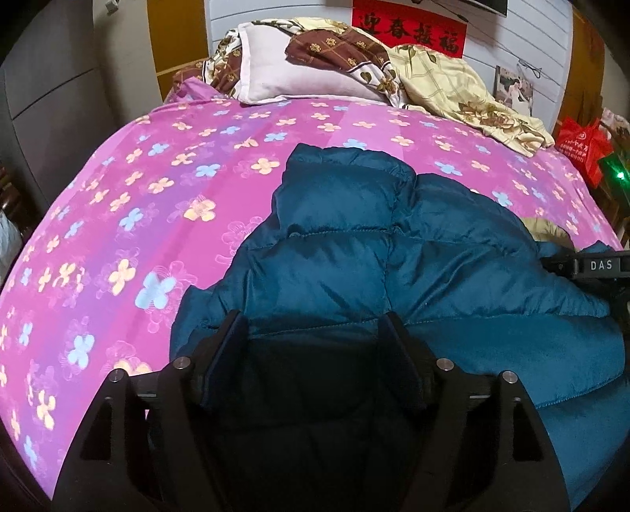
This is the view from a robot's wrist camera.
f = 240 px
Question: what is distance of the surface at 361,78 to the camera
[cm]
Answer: 50.3

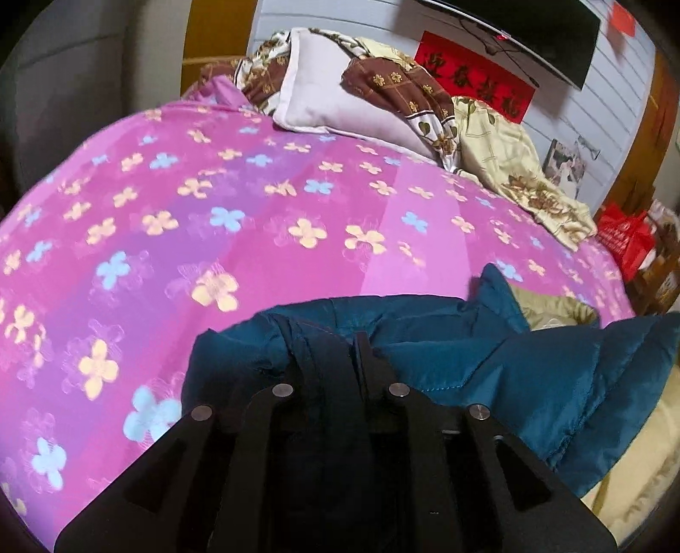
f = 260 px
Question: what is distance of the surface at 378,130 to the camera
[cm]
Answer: 51.0

